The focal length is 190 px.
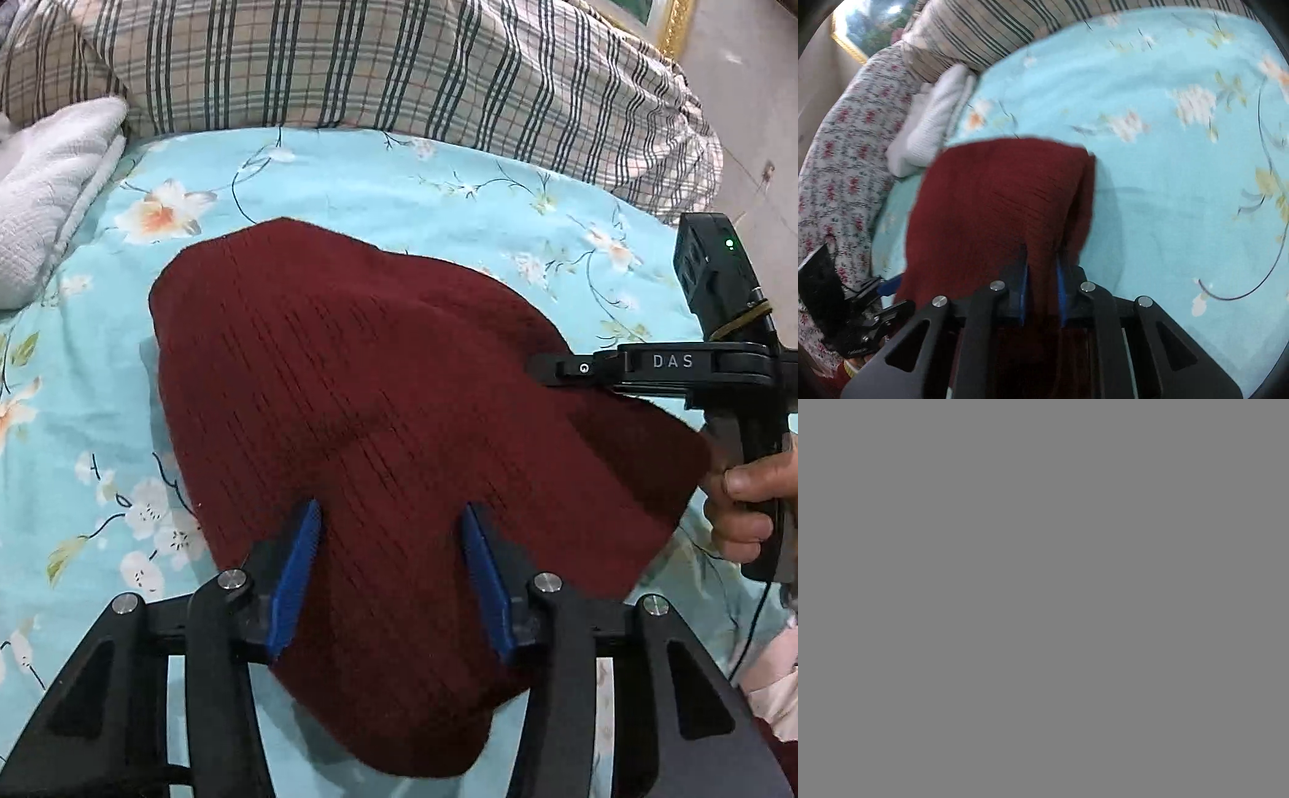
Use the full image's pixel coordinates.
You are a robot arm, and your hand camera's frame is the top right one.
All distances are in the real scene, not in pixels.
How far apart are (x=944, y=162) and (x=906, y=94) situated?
1.980ft

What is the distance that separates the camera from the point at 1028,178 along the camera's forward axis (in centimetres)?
13.0

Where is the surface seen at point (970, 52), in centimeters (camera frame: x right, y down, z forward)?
(-19.3, -39.8, 35.0)

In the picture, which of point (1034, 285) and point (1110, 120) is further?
point (1110, 120)

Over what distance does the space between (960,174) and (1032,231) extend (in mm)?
110

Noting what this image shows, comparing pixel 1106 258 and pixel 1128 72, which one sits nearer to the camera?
pixel 1106 258

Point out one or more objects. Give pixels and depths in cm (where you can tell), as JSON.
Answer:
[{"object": "floral quilt", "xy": [844, 138]}, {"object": "red garment", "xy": [996, 196], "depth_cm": 13.3}]

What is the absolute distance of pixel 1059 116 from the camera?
0.22 m

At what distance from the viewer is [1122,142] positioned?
16.3 cm

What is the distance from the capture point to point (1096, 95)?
0.664ft

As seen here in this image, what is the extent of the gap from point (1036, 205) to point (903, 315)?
17.5cm

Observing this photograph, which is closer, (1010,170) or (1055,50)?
(1010,170)

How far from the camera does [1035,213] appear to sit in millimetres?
113

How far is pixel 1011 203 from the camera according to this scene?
12.4cm

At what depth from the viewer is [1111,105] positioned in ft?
0.61

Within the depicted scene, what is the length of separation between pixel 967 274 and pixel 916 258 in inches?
2.71

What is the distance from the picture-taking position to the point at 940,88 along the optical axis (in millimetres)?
405

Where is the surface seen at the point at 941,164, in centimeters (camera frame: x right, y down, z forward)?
(-12.0, -4.5, 19.5)
